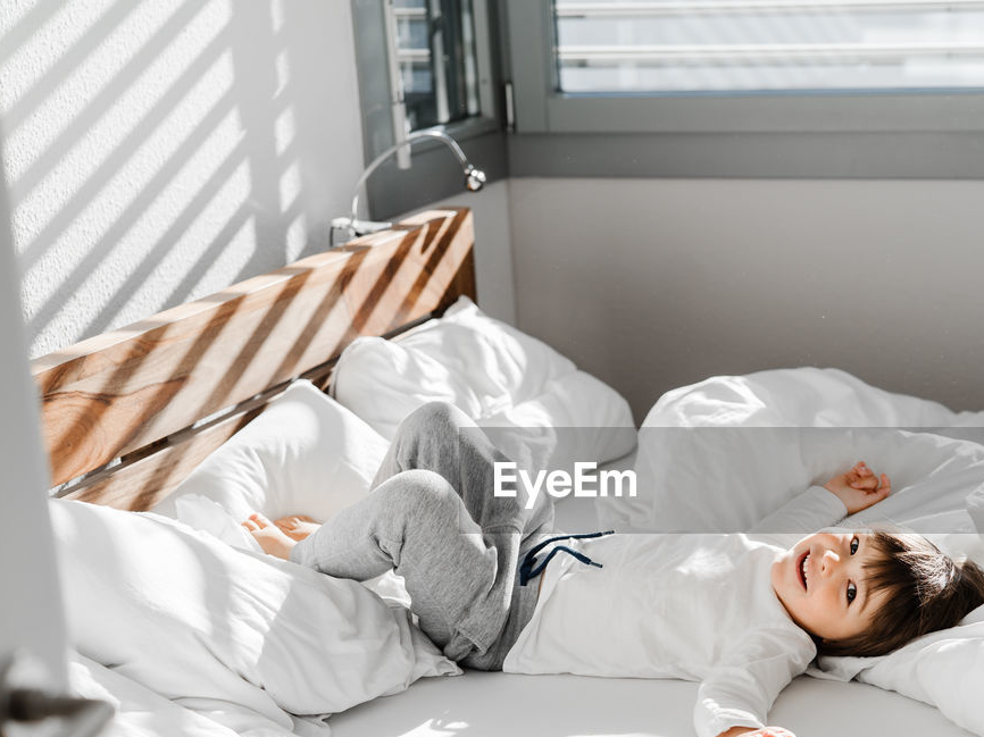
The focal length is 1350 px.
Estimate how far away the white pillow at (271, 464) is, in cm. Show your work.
Edges: (154, 511), (388, 443)
True size ≈ 35.2 cm
Size in the image = √((388 - 154)² + (511 - 443)²) = 244 px
Depth = focal length · true size / size in the image = 1350 · 35.2 / 244 = 194.8 cm
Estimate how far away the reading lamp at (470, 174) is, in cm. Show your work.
Edges: (329, 239), (485, 173)
True size ≈ 30.6 cm
Size in the image = √((485 - 329)² + (239 - 173)²) = 169 px
Depth = focal length · true size / size in the image = 1350 · 30.6 / 169 = 244.4 cm
